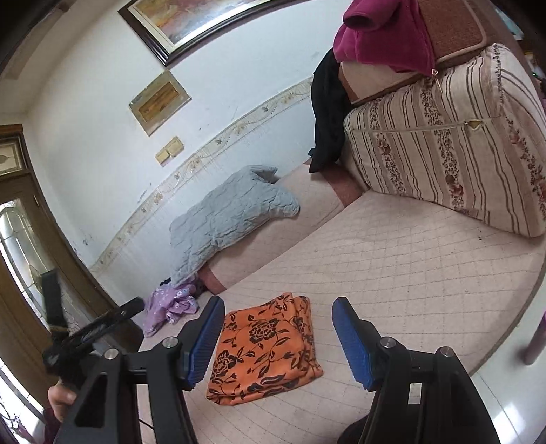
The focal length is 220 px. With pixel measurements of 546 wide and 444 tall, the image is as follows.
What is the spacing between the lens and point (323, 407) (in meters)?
0.227

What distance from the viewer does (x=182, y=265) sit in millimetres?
847

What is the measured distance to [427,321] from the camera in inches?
9.51

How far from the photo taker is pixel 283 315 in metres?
0.425

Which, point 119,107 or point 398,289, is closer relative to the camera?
point 398,289

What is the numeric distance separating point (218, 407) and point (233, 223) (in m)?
0.622

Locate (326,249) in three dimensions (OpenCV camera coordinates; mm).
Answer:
(163, 82, 641)

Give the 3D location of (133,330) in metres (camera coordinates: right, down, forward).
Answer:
(-0.992, 0.737, 1.146)

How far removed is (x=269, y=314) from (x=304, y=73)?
1155 mm

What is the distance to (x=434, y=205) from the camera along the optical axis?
0.450 m

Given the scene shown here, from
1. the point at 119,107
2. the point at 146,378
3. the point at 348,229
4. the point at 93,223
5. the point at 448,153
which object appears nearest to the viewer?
the point at 146,378

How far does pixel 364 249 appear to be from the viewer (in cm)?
51.8

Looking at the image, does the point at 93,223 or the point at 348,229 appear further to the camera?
the point at 93,223

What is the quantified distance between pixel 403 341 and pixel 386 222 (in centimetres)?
37.3

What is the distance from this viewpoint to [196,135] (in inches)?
40.29

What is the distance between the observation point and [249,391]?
11.30 inches

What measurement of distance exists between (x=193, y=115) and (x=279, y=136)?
1.552 feet

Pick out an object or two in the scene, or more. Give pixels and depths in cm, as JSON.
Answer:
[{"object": "quilted sofa", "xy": [412, 260], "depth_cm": 37.0}]
